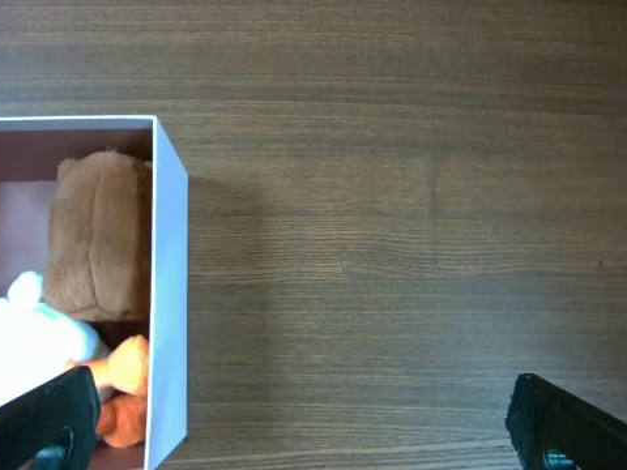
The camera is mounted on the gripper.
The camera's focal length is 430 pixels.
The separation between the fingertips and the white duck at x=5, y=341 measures 223 millimeters.
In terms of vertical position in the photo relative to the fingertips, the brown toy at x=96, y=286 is further up.
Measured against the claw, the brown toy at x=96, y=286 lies left.
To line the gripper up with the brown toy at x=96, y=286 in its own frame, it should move 122 millimeters left and 55 millimeters down.
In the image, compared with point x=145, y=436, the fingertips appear higher.
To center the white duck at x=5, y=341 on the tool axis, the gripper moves 172 millimeters left and 82 millimeters down.
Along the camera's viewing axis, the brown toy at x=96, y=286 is 239 millimeters out.
